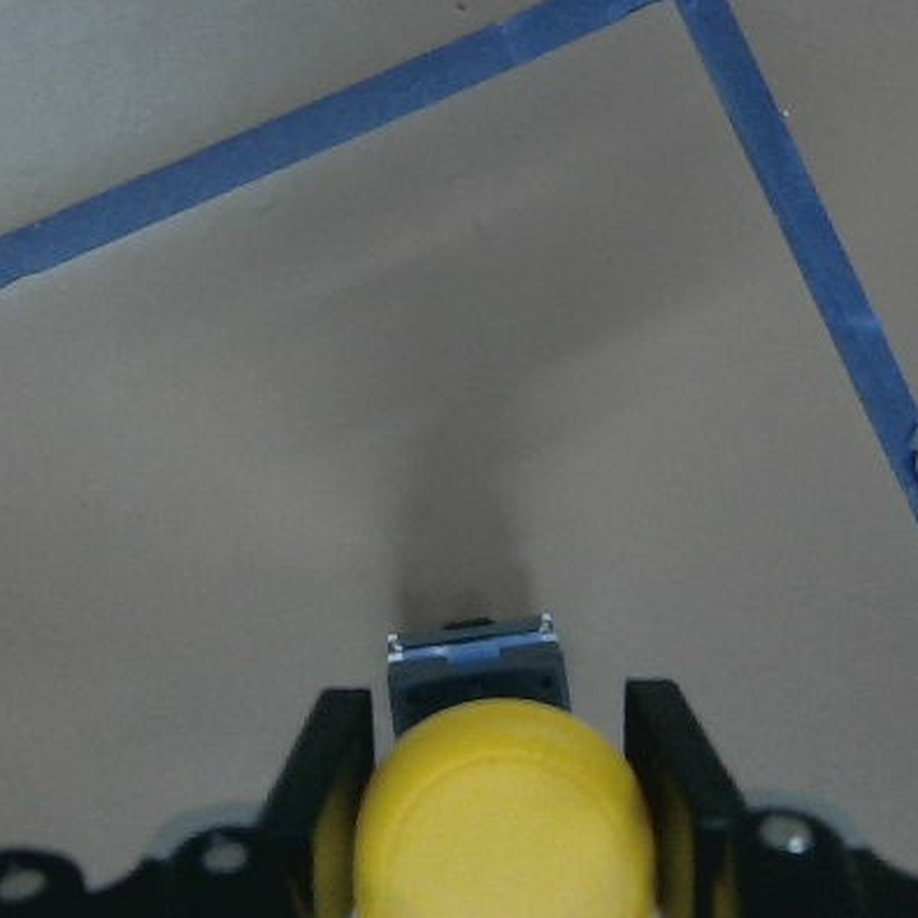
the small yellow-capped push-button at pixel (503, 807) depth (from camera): 14.0 centimeters
